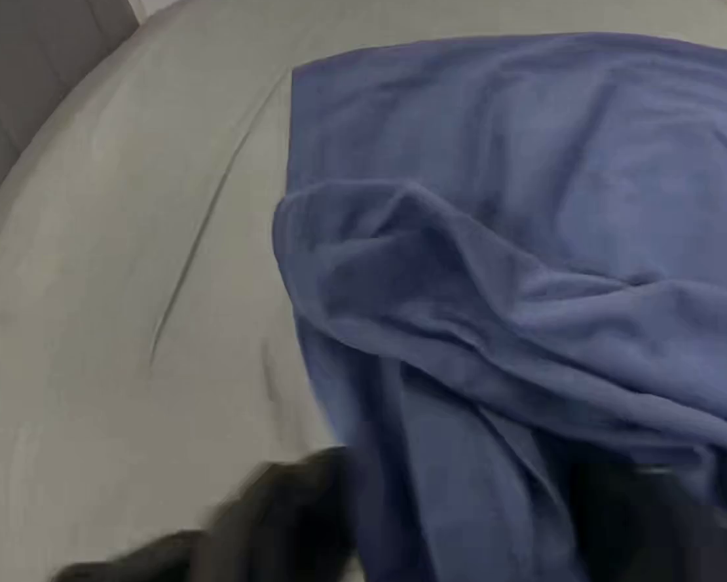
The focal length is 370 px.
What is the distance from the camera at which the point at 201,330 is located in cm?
14.3

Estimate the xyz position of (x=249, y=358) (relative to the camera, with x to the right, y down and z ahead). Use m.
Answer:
(-0.042, 0.023, 0.132)

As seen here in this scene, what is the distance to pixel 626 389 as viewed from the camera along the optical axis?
112mm

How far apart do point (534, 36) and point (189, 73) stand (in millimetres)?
298

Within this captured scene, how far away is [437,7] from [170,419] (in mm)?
340

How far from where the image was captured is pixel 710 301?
110 millimetres

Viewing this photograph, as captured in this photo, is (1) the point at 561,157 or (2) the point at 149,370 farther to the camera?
(1) the point at 561,157

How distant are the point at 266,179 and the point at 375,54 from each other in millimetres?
125

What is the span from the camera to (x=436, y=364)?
0.14 meters

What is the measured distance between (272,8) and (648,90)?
39.9cm

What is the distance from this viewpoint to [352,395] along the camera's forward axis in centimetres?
14.7

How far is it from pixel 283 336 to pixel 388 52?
0.646 feet

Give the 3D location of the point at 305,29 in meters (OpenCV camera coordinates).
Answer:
(-0.065, -0.225, 0.279)

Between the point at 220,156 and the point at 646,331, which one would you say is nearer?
the point at 646,331

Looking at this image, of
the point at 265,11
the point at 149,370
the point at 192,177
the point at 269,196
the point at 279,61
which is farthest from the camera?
the point at 265,11

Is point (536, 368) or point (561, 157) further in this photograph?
point (561, 157)

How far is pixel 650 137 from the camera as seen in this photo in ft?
0.56

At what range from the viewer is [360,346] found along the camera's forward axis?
15.2 centimetres

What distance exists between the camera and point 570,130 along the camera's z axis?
0.601ft

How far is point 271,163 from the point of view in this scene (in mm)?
182

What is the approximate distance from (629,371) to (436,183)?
0.433ft

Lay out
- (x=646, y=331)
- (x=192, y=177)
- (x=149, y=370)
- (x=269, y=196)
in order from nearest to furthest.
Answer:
1. (x=646, y=331)
2. (x=149, y=370)
3. (x=269, y=196)
4. (x=192, y=177)

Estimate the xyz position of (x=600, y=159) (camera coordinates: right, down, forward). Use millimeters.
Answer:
(130, -77, 172)
